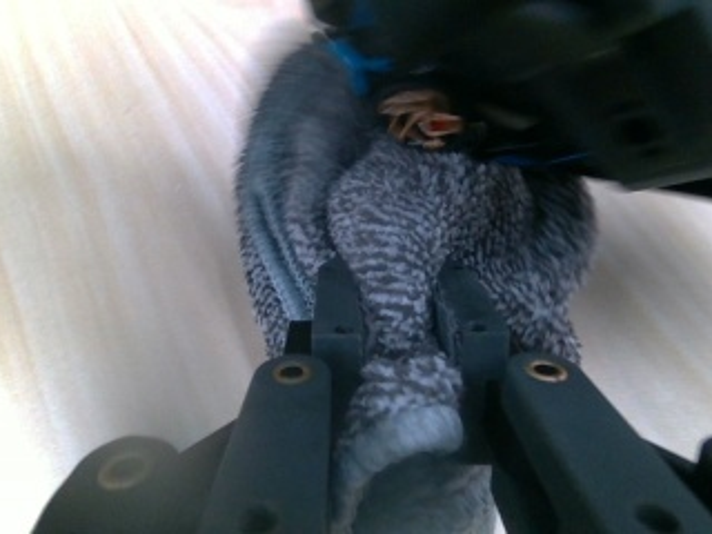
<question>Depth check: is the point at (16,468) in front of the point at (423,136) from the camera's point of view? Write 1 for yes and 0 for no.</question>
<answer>0</answer>
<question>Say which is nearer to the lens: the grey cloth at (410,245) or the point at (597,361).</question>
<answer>The grey cloth at (410,245), I think.</answer>
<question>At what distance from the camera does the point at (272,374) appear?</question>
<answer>6.9 cm from the camera.</answer>
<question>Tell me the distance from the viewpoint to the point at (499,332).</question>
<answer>It's about 7.4 cm away.</answer>
